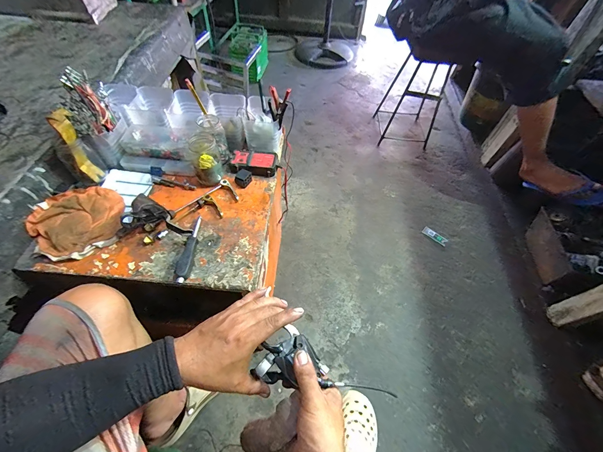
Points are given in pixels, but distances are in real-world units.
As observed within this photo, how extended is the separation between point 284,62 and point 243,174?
1.58 meters

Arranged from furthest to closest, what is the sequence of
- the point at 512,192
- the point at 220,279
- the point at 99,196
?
the point at 512,192 → the point at 99,196 → the point at 220,279

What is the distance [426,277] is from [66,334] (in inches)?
41.49

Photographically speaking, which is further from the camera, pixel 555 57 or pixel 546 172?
pixel 546 172

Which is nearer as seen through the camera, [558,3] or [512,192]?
[512,192]

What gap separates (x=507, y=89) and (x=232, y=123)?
3.383 ft

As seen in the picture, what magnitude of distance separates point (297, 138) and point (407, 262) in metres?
0.82

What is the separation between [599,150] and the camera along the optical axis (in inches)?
50.68

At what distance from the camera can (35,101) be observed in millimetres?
677

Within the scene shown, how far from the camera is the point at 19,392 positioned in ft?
1.03

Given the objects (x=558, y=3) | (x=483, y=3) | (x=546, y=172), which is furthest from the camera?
(x=558, y=3)

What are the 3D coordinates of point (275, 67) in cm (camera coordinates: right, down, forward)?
(-17.2, -103.4, 184.3)

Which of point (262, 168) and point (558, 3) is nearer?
point (262, 168)

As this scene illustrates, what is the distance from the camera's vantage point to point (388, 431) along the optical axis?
79.0 cm

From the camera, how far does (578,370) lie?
0.85m

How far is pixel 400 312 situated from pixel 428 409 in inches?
11.16

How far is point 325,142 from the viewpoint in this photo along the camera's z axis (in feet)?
4.86

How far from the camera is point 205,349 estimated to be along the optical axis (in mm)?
362

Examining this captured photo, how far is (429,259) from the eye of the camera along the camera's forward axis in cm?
112.0

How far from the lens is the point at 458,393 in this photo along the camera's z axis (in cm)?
85.5

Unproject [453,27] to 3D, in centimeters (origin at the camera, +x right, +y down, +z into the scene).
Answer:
(53.3, -69.9, 99.7)

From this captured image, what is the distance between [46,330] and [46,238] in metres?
0.25

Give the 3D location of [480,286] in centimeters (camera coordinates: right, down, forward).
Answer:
(67.6, 22.8, 106.7)
